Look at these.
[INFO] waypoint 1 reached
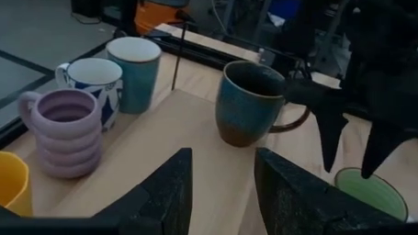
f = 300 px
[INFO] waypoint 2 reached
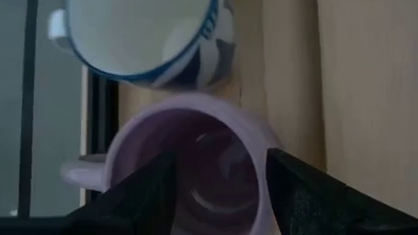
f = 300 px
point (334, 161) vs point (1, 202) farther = point (1, 202)
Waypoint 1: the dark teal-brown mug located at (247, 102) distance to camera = 41.4 cm
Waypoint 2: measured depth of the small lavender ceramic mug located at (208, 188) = 16.7 cm
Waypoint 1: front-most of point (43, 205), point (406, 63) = point (406, 63)
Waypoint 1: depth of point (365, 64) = 30.3 cm
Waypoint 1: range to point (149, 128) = 47.4 cm
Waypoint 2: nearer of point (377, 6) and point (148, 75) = point (148, 75)
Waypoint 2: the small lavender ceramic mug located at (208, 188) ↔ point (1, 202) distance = 155.0 cm
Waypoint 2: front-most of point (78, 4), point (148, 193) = point (148, 193)
